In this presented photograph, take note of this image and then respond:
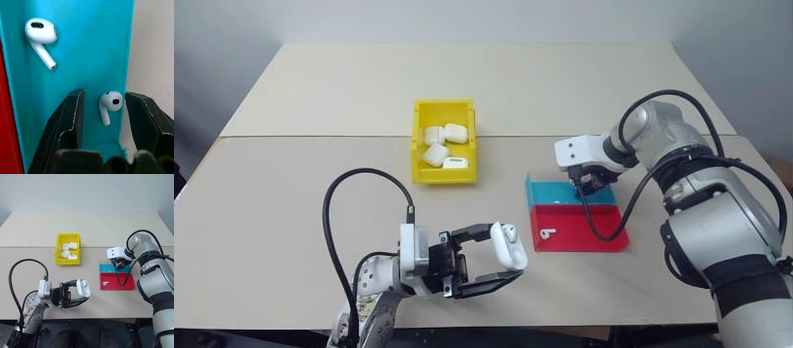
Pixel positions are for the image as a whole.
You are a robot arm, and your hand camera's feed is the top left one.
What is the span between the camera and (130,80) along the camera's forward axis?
111 mm

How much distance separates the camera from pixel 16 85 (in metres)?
0.080

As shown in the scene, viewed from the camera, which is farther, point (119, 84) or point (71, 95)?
point (119, 84)

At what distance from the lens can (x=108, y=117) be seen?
0.392ft

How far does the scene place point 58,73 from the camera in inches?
4.21

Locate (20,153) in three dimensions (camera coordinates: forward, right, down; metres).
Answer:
(0.093, -0.042, 0.042)

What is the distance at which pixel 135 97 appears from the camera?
8.9cm

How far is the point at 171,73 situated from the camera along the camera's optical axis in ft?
0.391

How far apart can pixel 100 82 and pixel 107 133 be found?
1.95 inches

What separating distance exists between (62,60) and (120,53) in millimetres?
44

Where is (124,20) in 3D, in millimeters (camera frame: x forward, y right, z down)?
(101, 27, -48)

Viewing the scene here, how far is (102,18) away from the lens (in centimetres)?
9.9

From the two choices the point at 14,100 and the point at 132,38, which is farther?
the point at 132,38

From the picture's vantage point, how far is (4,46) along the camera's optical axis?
7.1 cm

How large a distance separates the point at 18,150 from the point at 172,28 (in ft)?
0.462

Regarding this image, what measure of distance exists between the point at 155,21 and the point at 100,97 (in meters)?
0.070

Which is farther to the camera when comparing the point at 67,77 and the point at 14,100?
the point at 67,77
